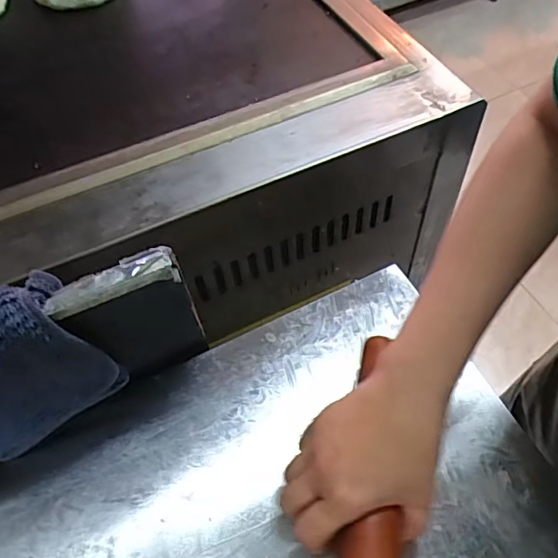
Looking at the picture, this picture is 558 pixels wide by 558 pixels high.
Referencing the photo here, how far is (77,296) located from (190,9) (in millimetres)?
530

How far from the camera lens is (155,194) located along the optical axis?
1.598 feet

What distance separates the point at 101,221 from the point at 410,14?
7.351 feet

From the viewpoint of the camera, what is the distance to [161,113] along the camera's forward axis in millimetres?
559

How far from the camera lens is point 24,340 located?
12.96 inches

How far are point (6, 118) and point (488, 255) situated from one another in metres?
0.528

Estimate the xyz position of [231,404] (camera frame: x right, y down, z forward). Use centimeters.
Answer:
(-4.0, 10.7, 44.9)

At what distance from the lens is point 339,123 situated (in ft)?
1.710

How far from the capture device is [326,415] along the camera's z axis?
375 millimetres

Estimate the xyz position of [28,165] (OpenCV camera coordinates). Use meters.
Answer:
(-0.253, -0.115, 0.528)

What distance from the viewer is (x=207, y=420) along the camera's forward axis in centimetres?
44.3

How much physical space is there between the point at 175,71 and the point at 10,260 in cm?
29.9

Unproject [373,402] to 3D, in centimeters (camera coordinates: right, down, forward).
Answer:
(6.3, 8.1, 34.2)

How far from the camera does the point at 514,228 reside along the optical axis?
0.335 metres

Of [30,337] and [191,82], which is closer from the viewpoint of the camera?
[30,337]

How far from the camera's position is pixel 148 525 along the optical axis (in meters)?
0.403

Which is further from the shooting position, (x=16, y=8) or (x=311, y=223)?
(x=16, y=8)

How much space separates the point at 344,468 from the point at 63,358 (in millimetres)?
199

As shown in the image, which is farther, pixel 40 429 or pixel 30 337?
pixel 40 429

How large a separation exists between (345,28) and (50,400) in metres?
0.519

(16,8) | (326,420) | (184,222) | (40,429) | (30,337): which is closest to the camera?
(30,337)

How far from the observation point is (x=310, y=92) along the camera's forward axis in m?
0.539

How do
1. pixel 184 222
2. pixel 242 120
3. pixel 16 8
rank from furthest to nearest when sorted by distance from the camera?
pixel 16 8 > pixel 242 120 > pixel 184 222
